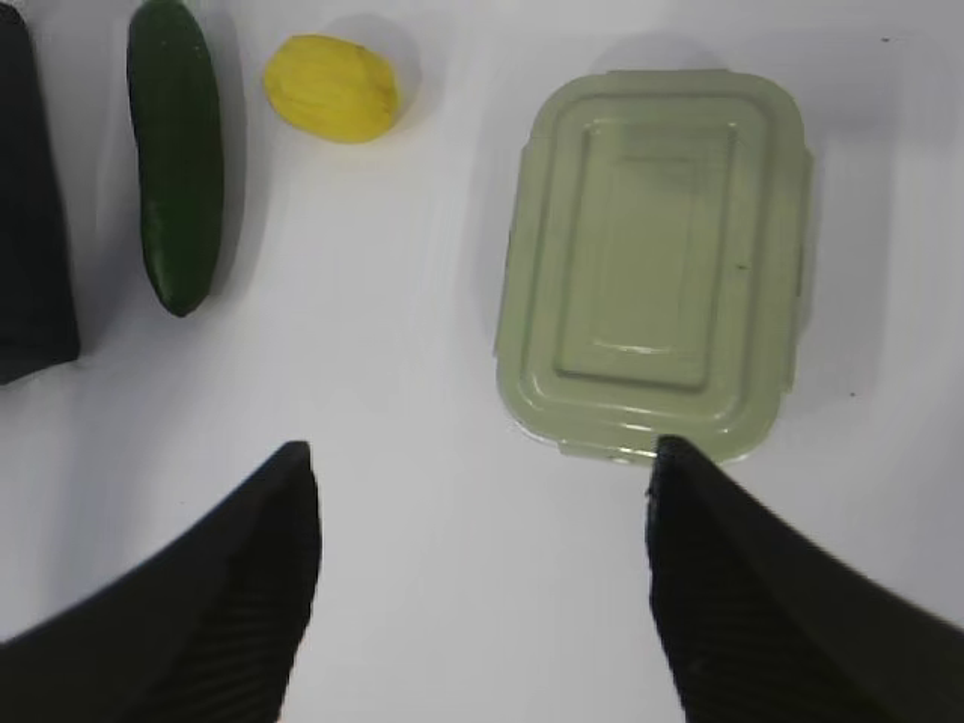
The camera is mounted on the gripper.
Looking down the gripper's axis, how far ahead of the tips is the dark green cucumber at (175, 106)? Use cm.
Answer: 30 cm
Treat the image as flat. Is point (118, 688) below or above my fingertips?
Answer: Below
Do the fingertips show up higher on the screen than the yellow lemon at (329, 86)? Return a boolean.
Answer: False
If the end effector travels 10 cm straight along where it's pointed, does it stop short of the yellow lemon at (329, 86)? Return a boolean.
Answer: True
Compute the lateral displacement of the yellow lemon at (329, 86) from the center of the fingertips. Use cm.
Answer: Left 7 cm
